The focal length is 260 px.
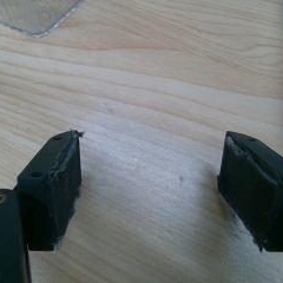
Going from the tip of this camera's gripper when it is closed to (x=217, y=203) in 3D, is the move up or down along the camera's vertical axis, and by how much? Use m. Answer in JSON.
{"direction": "down", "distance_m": 0.019}

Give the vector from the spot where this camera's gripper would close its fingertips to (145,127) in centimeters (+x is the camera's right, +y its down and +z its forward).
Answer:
(-0.2, -1.3, 0.8)

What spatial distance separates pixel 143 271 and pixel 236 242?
0.04m

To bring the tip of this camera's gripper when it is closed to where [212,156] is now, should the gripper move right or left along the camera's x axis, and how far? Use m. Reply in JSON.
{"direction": "right", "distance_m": 0.028}

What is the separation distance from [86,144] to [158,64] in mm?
61

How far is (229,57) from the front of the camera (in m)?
0.14

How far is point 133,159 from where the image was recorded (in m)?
0.11

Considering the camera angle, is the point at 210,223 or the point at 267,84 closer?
the point at 210,223

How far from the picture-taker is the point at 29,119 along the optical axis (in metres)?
0.12

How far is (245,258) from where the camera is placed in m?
0.10

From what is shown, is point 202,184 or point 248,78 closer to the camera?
point 202,184

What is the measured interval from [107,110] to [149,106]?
0.80 inches

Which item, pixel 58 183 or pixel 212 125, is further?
pixel 212 125

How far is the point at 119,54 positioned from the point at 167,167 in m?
0.07

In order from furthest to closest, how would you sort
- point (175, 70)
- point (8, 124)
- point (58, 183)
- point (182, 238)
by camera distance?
point (175, 70) > point (8, 124) > point (182, 238) > point (58, 183)

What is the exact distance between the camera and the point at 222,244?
0.319ft

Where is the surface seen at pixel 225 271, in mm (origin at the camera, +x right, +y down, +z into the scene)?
(30, 47, 93)

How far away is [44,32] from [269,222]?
5.82 inches

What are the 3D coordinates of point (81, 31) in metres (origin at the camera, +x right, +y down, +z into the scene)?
(-0.036, -0.066, 0.152)

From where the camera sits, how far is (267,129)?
12.3 centimetres

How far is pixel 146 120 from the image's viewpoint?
0.402ft

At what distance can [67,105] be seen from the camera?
4.93 inches

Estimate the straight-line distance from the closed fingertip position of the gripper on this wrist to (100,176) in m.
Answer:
0.02

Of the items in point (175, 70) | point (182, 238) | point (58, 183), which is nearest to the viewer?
point (58, 183)

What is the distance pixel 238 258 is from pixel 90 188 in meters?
0.06

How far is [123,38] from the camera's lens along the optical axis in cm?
15.0

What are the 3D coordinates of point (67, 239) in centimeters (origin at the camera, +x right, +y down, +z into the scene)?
(-2.8, 3.7, 9.5)
